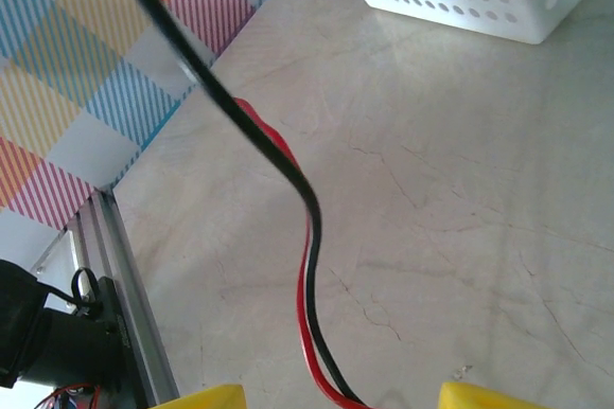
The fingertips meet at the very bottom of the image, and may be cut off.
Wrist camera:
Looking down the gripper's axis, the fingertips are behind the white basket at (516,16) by 21.4 cm.
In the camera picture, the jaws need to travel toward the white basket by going up.
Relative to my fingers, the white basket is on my right.
